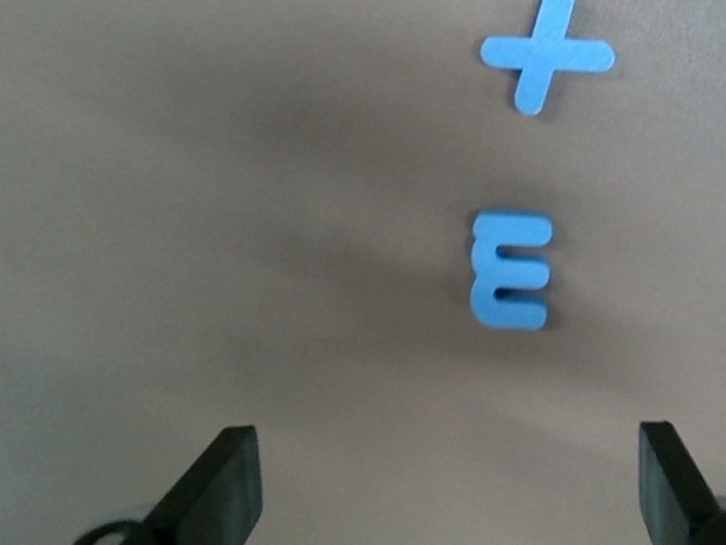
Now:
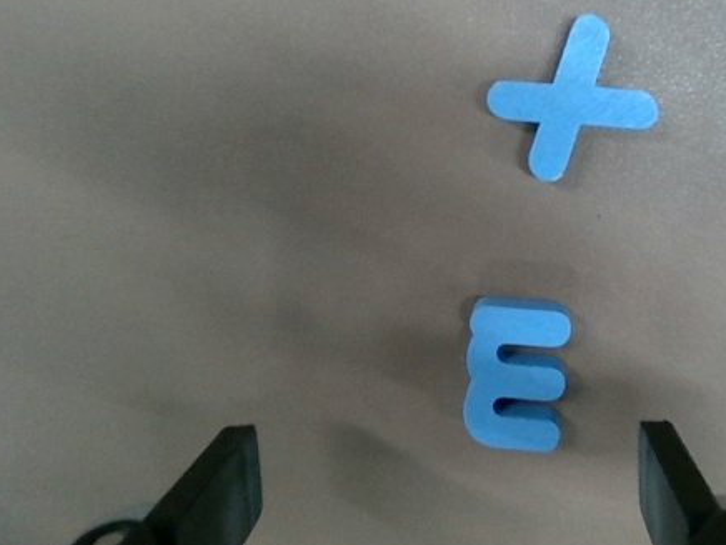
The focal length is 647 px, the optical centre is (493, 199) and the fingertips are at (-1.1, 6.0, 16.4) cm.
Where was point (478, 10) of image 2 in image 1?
out of view
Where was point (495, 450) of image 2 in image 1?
[496, 331]
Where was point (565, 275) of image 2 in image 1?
[547, 191]
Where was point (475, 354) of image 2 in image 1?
[478, 254]
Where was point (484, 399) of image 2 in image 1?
[486, 290]
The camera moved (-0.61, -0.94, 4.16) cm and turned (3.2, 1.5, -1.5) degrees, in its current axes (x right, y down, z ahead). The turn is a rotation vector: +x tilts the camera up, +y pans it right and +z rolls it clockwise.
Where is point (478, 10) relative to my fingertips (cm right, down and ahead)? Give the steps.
In image 1: out of view, so can't triangulate
Estimated depth: about 14.6 cm
Right of the camera = (x - centre x) * depth / focal length = (478 - 493) * 14.6 / 647 = -0.3 cm
Down from the camera = (y - centre y) * depth / focal length = (10 - 199) * 14.6 / 647 = -4.3 cm
Offset = (right, down, depth) - fingertips = (-0.3, -4.3, 14.6) - (-1.1, 6.0, 16.4) = (0.8, -10.3, -1.8) cm
Would closing now pinch that exact spot? no
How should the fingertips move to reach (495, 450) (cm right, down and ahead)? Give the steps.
In image 1: (496, 331)
Lens distortion: small
With the camera's turn undone = (496, 331) rotated by (-3.2, -1.5, 1.5) degrees = (475, 369)
Shift in y = 369 - 450 = -81 px
Pixels from centre = 369 - 199 = 170 px
Depth = (focal length * move down - pixels from centre * move ahead) / shift = (647 * (-0.94) - 170 * 4.16) / (-81) = (-608.18 - 707.2) / (-81) = -1315.38 / (-81) = 16.2 cm
Right of the camera = (x - centre x) * depth / focal length = (495 - 493) * 16.2 / 647 = 0.1 cm
Down from the camera = (y - centre y) * depth / focal length = (450 - 199) * 16.2 / 647 = 6.3 cm
Offset = (right, down, depth) - fingertips = (0.1, 6.3, 16.2) - (-1.1, 6.0, 16.4) = (1.2, 0.3, -0.2) cm
Would closing now pinch that exact spot? yes
